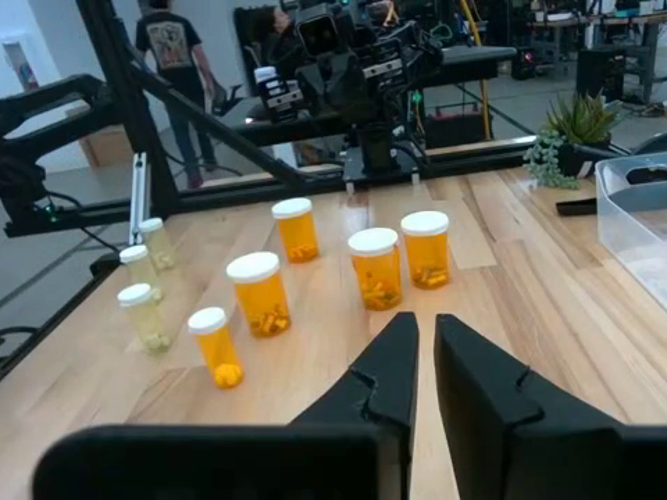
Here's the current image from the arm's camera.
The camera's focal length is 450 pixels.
Input: If this photo were cut into a left photo and a right photo, which one, left or right, would the small orange bottle at [206, 324] mostly be missing from?
Output: right
Input: If you stood beside the camera facing the same way as the lens, which side is the small orange bottle at [206, 324] on, left or right?
Output: left
